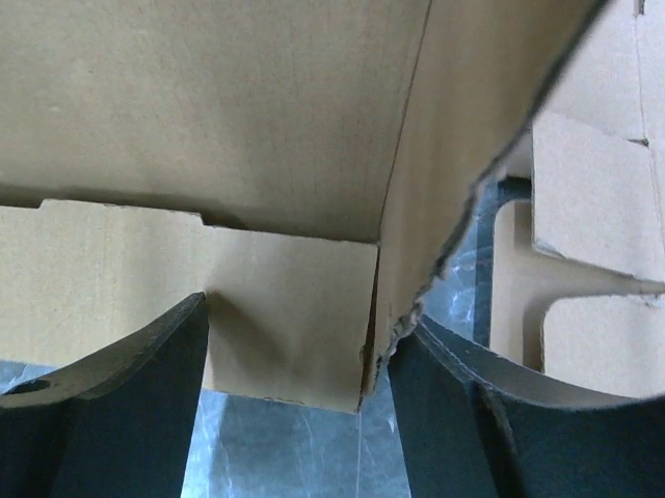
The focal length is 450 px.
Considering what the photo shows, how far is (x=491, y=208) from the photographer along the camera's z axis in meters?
0.182

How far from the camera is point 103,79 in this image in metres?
0.103

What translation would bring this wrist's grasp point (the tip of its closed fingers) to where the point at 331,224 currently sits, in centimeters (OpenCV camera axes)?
(1.2, -2.6, 0.9)

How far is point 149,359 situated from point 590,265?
0.470ft

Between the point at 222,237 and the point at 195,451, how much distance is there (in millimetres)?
79

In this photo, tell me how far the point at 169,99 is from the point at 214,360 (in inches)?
3.41

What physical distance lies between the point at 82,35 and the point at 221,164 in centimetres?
4.8

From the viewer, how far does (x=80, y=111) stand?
0.114 meters

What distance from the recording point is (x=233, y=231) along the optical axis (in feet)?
0.479

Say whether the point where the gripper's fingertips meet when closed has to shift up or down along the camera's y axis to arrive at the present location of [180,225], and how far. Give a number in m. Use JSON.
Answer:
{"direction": "up", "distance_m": 0.025}

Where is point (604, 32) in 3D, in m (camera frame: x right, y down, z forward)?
(0.115, -0.092, 0.199)

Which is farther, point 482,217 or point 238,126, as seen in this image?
point 482,217

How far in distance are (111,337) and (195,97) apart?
9.1 cm

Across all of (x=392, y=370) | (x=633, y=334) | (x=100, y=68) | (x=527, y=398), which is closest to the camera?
(x=527, y=398)

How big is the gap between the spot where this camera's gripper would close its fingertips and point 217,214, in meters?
0.043

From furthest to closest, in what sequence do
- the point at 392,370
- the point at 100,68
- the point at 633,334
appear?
the point at 633,334, the point at 392,370, the point at 100,68

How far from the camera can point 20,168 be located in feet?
0.473

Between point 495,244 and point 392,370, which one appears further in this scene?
point 495,244

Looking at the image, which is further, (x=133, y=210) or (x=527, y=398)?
(x=133, y=210)

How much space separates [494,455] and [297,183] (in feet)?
0.303

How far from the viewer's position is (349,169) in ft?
0.414

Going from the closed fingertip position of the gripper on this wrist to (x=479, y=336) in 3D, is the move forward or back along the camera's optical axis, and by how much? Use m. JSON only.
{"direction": "forward", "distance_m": 0.020}

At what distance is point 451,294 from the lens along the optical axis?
0.173 metres

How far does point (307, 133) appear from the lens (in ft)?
0.372

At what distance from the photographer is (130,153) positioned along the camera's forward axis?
0.130m

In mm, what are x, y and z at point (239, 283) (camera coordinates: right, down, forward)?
(-31, 12, 148)

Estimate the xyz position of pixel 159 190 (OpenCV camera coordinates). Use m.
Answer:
(-0.059, -0.020, 0.150)
